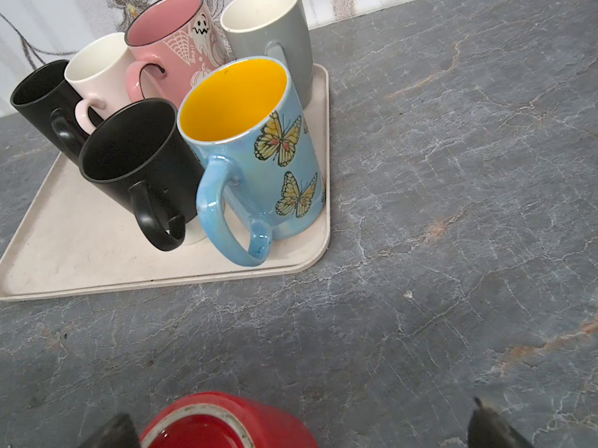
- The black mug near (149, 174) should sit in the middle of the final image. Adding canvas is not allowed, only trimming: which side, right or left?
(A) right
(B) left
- A
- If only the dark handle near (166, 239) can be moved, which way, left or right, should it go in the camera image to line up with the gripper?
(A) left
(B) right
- B
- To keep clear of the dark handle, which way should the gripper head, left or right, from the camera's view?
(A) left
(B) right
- B
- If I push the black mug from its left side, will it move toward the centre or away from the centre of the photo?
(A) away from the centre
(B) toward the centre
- B
